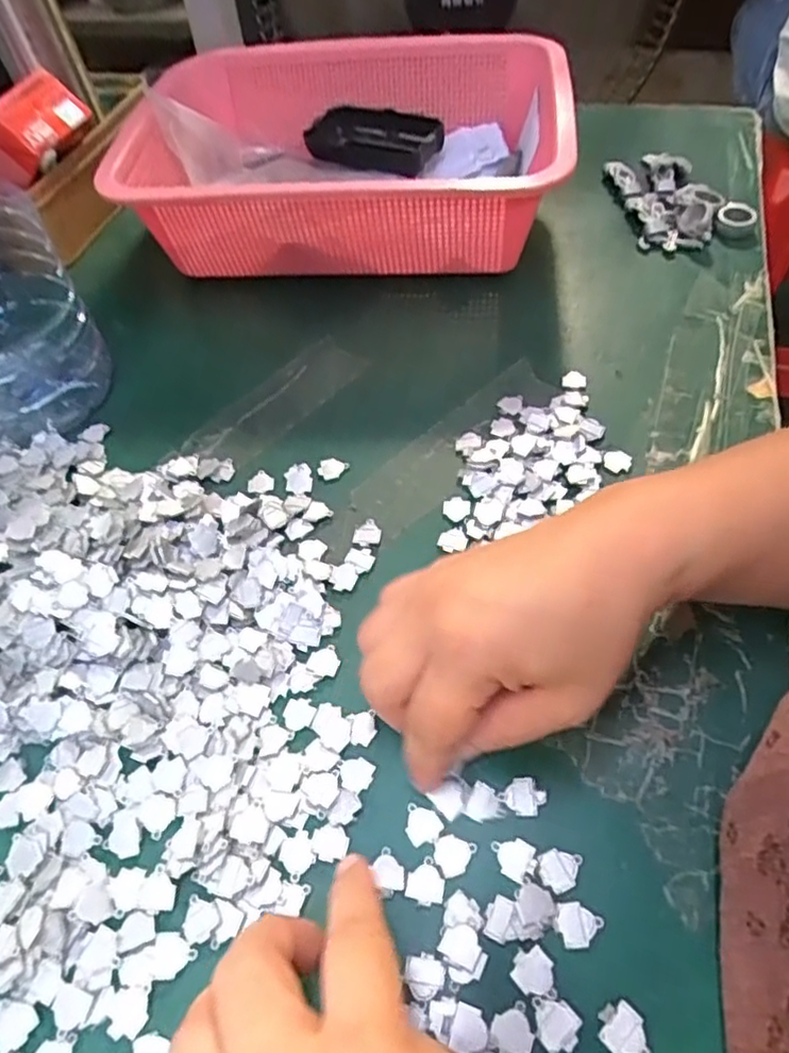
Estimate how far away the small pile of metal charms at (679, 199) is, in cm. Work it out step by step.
Edges: (603, 166), (754, 232)
True span ≈ 12.0 cm
Span in the image = sqrt((754 - 603)^2 + (232 - 166)^2) = 165 px
Focal length ≈ 680 px
Distance = focal length * true span / span in the image = 680 * 12.0 / 165 = 49.5 cm
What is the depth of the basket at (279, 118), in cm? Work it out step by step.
Edges: (95, 170), (579, 155)
True span ≈ 34.9 cm
Span in the image = sqrt((579 - 95)^2 + (170 - 155)^2) = 484 px
Distance = focal length * true span / span in the image = 680 * 34.9 / 484 = 49.0 cm
